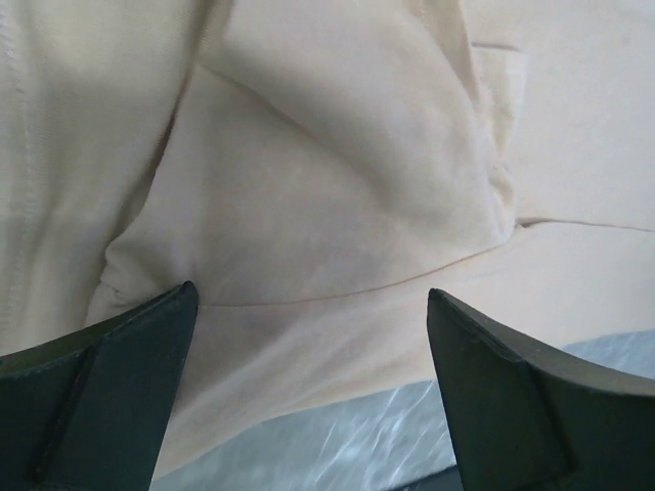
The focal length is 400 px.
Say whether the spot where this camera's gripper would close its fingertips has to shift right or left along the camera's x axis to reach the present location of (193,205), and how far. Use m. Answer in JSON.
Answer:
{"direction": "left", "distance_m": 0.041}

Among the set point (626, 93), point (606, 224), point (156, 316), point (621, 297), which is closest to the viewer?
point (156, 316)

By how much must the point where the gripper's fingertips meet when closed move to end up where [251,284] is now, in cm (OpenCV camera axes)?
(-2.5, -0.2, 1.7)

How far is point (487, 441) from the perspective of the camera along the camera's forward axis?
0.092 meters

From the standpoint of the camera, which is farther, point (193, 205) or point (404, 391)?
point (404, 391)

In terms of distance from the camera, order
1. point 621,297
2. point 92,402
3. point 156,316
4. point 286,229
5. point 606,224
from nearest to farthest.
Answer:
1. point 92,402
2. point 156,316
3. point 286,229
4. point 606,224
5. point 621,297

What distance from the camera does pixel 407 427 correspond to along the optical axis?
0.882ft

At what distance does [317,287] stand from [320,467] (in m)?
0.128

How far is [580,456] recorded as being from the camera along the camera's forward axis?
60 millimetres

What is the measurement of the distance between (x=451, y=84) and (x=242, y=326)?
0.439 feet

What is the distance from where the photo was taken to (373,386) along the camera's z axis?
0.228 metres

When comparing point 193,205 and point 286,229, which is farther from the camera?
point 286,229

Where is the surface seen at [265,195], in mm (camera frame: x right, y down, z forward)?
(-23, -20, 155)

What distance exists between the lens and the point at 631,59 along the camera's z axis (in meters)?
0.237

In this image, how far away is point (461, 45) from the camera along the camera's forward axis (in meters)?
0.168

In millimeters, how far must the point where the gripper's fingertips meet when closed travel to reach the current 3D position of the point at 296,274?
27

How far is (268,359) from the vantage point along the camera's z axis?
180 millimetres

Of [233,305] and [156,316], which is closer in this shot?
[156,316]

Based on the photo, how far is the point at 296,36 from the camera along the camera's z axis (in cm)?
12.3

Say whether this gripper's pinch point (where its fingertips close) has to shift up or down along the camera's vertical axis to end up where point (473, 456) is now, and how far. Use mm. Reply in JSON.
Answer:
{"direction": "down", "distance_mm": 35}

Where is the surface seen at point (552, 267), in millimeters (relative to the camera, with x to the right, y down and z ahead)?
(157, 13, 277)

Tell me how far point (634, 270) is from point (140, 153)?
40.0 centimetres

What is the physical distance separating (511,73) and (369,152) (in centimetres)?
8.8

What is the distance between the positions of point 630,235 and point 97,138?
37.5 centimetres

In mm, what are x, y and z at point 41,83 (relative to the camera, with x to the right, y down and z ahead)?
(-80, -46, 111)

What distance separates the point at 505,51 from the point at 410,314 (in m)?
0.137

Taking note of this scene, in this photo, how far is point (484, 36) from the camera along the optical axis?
0.587 ft
